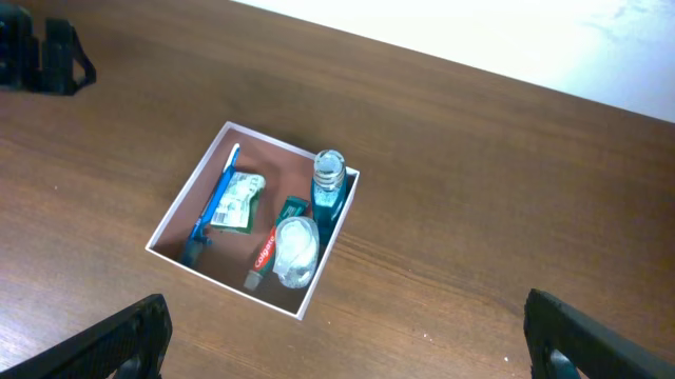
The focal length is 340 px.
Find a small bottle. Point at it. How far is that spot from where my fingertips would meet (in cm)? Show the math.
Where the fingertips would meet: at (333, 314), depth ≈ 9.5 cm
Small bottle: at (329, 182), depth ≈ 35.4 cm
Forward = object depth − fingertip depth = 35.4 − 9.5 = 25.9 cm
Right of the fingertips ≈ -0.5 cm
Down from the fingertips ≈ -4.1 cm
Distance = √(forward² + right² + down²) = √(25.9² + (-0.5)² + (-4.1)²) = 26.2 cm
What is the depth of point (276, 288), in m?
0.462
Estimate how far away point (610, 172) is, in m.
0.562
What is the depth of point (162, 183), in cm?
52.1
